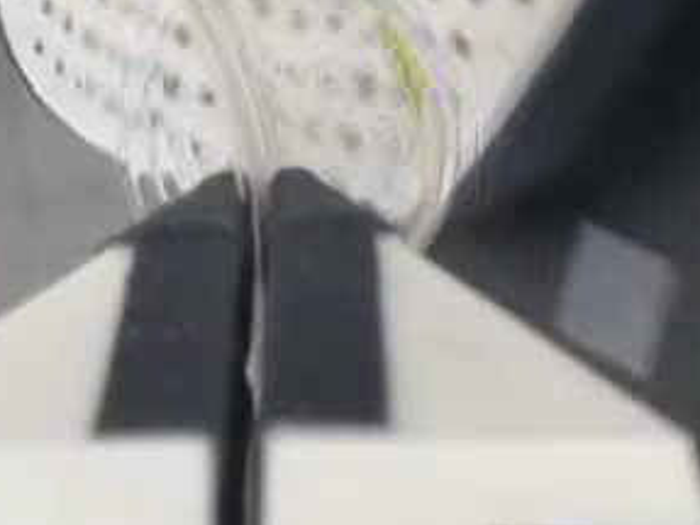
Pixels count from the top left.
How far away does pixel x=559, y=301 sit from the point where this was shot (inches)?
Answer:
10.7 in
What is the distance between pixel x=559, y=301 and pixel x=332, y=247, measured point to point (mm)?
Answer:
178 mm
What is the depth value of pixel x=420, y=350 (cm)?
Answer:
8.3 cm
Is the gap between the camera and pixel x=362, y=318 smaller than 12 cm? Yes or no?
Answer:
yes
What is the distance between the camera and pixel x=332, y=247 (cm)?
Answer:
9.7 cm
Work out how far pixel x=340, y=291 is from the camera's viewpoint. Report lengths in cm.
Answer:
9.1 cm
